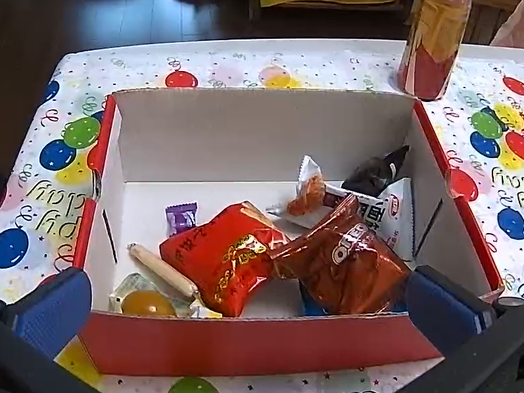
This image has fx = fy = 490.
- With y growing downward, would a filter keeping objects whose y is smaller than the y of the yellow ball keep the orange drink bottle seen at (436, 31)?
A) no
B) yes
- B)
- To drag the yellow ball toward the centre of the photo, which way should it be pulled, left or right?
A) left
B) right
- B)
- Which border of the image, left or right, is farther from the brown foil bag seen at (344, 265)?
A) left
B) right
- A)
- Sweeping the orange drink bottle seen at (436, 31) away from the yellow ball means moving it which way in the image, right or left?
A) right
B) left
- A)
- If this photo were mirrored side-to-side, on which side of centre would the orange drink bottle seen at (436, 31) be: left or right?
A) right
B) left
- B)
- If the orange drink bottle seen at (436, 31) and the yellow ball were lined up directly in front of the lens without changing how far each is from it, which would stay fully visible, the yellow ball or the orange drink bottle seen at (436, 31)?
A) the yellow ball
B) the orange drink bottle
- A)
